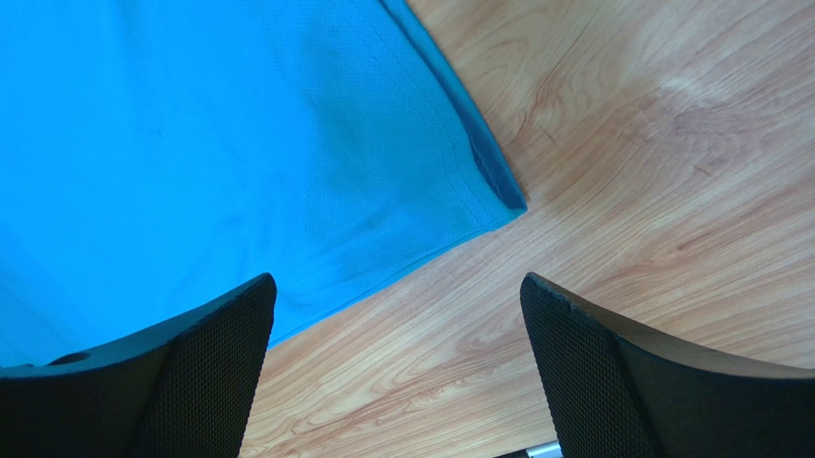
Query: Sideways, where's the teal-blue cloth at (244,138) compared to the fingertips? Reply in plain English.
Result: About 0.081m to the left, I think.
Query: Given the gripper's current pointing direction, how far ahead of the fingertips is the teal-blue cloth at (244,138)? Reply in plain English.
Result: 0.088m more.
